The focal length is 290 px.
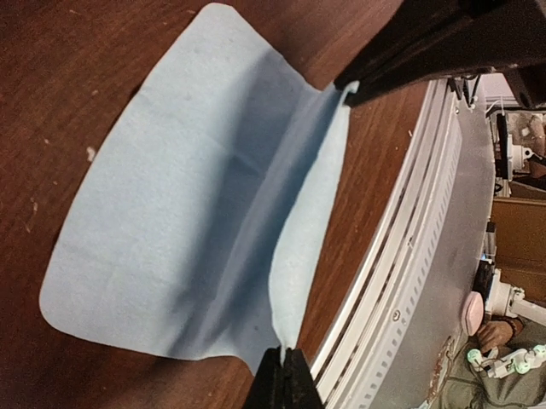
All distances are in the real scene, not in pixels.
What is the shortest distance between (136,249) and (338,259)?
11.4 centimetres

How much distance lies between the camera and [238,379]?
0.12 m

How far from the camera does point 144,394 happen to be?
89mm

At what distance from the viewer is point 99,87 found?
7.2 cm

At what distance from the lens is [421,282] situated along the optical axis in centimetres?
26.2

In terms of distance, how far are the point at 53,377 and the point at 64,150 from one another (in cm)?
7.6

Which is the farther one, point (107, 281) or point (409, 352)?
point (409, 352)

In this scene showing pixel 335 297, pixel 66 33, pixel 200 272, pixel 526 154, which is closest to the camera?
pixel 66 33

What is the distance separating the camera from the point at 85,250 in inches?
2.93

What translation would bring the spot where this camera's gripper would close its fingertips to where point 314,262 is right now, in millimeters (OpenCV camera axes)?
(11, -36, 6)

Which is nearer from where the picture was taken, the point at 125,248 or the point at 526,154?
the point at 125,248

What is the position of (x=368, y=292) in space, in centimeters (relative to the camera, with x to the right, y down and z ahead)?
(6.3, 5.7, 19.4)

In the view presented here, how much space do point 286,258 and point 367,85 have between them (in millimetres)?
65

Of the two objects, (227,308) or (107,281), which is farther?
(227,308)

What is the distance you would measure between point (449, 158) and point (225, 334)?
31.8 centimetres

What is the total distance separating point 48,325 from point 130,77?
0.279 ft

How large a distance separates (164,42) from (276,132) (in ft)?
0.20

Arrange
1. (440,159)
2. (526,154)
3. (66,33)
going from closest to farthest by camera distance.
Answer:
(66,33) → (440,159) → (526,154)

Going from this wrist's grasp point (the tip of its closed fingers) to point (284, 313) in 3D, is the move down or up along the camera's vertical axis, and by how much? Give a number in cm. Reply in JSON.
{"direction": "up", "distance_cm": 1.9}

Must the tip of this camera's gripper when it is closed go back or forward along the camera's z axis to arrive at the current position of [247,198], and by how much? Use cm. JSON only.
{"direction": "forward", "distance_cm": 2.2}

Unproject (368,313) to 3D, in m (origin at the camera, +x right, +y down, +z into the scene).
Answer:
(0.065, 0.074, 0.197)

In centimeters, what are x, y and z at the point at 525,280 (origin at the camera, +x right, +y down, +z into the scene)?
(173.7, 48.0, 148.4)

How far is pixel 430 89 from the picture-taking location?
0.26 metres

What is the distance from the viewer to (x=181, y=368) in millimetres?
100

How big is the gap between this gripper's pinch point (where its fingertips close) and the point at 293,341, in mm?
8

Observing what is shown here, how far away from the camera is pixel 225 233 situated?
0.11m

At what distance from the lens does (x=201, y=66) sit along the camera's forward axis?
95mm
